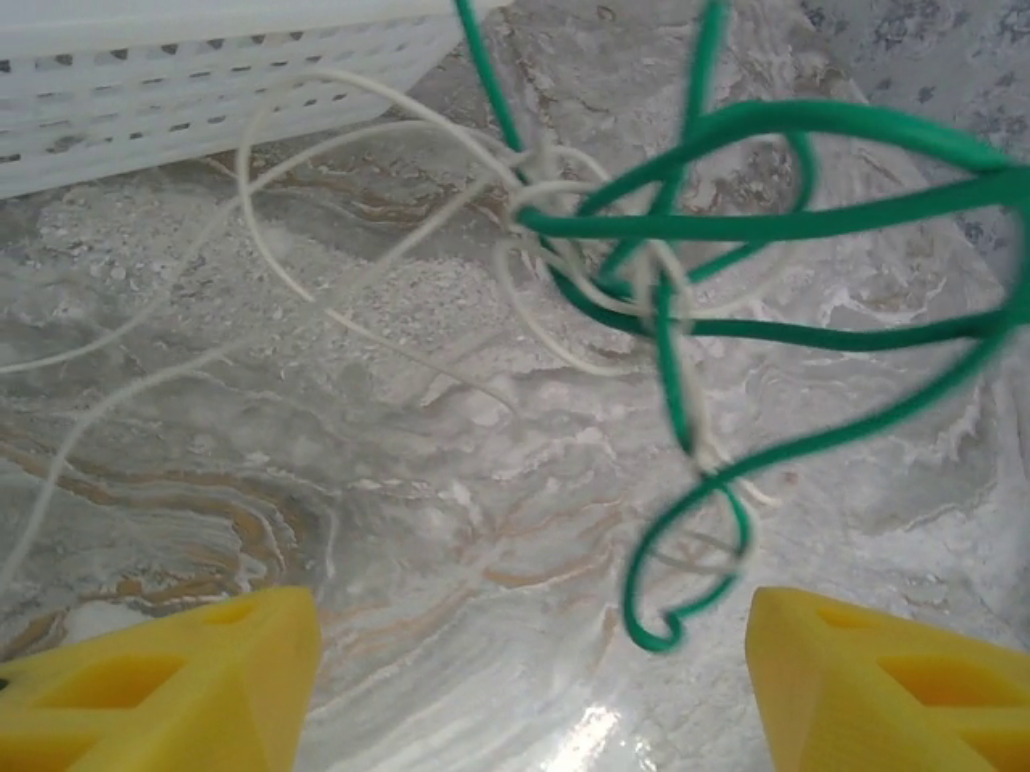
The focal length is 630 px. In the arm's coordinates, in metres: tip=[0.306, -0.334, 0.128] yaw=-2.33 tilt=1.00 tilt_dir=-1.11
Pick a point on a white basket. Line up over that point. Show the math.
White basket: pixel (116, 87)
Spot straight below the gripper: (354, 659)
Error right in the picture ≈ -0.084 m
Error up in the picture ≈ 0.110 m
Picture right, in the arm's axes = (cos(yaw), sin(yaw)) = (cos(-2.33), sin(-2.33)) = (-0.688, -0.725)
Picture up, in the arm's axes = (-sin(yaw), cos(yaw)) = (0.725, -0.688)
Move = error right * picture right + error up * picture up = -0.084 * (-0.688, -0.725) + 0.110 * (0.725, -0.688) = (0.138, -0.015) m
Target = tip + move = (0.306, -0.334) + (0.138, -0.015) = (0.444, -0.349) m
Distance to move = sqrt(0.138^2 + (-0.015)^2) = 0.139 m
Lined up already (within 0.02 m)? 0.139 >= 0.02, so no
